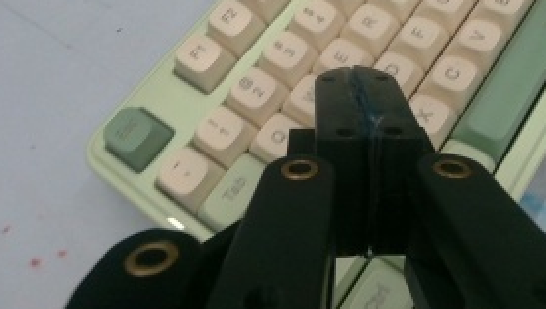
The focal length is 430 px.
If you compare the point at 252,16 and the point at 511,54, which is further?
the point at 252,16

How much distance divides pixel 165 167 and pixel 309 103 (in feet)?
0.176

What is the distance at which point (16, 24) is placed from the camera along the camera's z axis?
0.846 ft

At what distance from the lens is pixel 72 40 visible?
0.793 ft

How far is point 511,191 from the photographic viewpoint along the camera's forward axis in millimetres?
131

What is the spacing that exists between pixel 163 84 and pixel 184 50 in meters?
0.017

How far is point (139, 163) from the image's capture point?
159 mm

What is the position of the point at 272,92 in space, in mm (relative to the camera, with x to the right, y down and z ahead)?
(0, -22, 154)

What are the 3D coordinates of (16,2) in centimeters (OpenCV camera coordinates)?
(-14.8, -8.9, 26.6)

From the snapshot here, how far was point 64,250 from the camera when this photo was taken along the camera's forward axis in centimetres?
19.1

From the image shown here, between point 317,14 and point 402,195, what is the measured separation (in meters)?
0.098

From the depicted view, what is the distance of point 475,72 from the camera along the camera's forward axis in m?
0.140

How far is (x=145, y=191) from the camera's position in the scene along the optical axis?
0.158 meters

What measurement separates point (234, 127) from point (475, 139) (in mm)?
81

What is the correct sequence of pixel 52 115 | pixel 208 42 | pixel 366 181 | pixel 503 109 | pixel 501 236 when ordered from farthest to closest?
pixel 52 115, pixel 208 42, pixel 503 109, pixel 366 181, pixel 501 236

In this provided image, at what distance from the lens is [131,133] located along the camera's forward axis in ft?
0.516

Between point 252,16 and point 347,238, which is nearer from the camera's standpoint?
point 347,238

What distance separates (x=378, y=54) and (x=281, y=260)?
11.6 cm

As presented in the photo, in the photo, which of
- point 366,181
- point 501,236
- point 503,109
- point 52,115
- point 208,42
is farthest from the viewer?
point 52,115

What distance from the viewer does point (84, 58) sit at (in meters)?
0.234

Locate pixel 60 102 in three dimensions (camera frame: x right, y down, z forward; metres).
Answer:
(-0.104, -0.026, 0.226)

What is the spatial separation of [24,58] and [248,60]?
0.145 metres

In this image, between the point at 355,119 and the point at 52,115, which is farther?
the point at 52,115
